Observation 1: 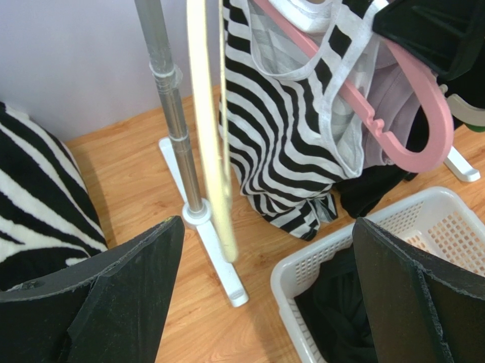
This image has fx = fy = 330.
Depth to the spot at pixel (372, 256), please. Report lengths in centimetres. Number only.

11.7

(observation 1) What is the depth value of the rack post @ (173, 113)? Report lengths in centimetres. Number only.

37.5

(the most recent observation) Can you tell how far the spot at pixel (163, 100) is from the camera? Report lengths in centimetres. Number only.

35.7

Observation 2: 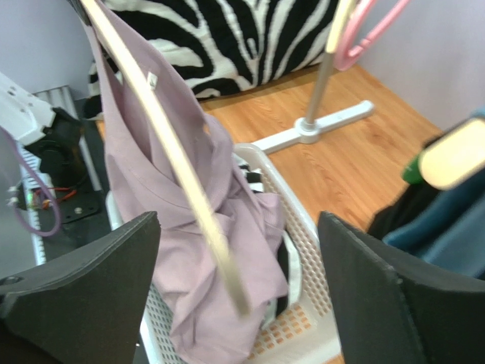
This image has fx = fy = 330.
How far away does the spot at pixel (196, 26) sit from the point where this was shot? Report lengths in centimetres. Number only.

65.7

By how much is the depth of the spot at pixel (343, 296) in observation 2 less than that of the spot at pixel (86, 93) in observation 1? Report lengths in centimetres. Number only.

56.2

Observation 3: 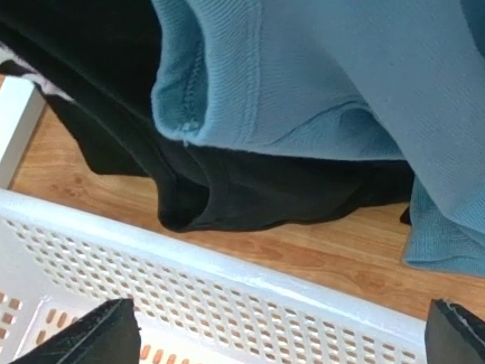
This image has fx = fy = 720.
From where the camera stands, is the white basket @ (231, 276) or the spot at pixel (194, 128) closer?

spot at pixel (194, 128)

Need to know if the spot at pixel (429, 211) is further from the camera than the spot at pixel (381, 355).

yep

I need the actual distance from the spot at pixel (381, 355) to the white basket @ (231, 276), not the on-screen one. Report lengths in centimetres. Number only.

8.6

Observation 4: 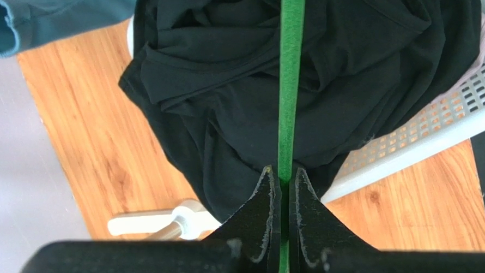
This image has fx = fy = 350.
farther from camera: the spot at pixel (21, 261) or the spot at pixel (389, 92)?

spot at pixel (21, 261)

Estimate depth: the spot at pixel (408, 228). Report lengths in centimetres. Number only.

40.0

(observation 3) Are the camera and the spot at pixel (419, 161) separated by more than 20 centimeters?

yep

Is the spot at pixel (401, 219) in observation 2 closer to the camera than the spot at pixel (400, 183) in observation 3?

yep

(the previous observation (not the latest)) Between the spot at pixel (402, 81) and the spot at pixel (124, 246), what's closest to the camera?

spot at pixel (402, 81)

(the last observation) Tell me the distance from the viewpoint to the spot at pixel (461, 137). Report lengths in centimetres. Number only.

25.4

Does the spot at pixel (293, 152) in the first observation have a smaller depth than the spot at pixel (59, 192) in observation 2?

yep

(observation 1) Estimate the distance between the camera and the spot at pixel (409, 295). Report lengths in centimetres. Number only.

8.6

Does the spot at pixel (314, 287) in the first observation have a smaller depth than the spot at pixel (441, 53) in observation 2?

yep

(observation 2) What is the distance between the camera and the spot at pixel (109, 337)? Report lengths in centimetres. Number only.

9.2

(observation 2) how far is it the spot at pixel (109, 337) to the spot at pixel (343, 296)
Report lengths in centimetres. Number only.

7.6

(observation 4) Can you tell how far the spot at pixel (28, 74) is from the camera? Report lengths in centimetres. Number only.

70.7

